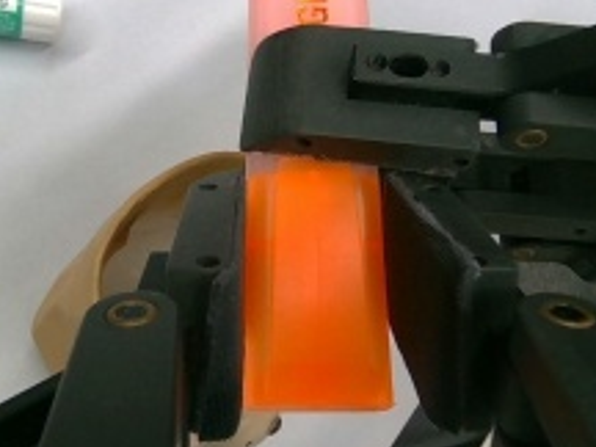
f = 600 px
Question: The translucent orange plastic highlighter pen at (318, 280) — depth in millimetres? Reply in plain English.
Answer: Maybe 93 mm.

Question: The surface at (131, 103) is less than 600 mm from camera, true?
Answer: Yes.

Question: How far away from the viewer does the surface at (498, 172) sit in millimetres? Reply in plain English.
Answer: That's 134 mm.

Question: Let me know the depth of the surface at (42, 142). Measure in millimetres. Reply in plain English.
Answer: 229 mm, roughly.

